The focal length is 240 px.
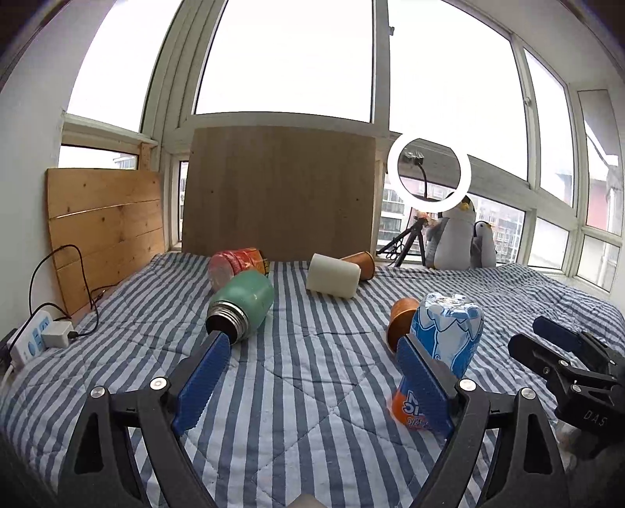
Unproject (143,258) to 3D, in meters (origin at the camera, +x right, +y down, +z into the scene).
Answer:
(-0.482, -0.024, 0.558)

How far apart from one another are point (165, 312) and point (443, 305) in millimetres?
389

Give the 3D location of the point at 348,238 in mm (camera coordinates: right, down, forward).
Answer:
(97, -80, 674)

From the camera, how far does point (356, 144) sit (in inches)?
25.02

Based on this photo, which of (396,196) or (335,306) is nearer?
(335,306)

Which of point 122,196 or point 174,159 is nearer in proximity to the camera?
point 122,196

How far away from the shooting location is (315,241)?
2.184 ft

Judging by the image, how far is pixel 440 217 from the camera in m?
0.76

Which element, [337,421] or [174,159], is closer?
[337,421]

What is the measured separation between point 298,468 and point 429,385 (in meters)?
0.14

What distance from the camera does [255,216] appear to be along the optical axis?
639 millimetres

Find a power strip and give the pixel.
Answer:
(33, 342)

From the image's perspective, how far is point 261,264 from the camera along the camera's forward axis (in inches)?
18.02

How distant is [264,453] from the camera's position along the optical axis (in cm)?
15.1

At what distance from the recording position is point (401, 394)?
190 mm

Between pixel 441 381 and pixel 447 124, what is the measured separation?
3.192 ft

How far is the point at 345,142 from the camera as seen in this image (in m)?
0.63

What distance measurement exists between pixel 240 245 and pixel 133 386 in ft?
1.65
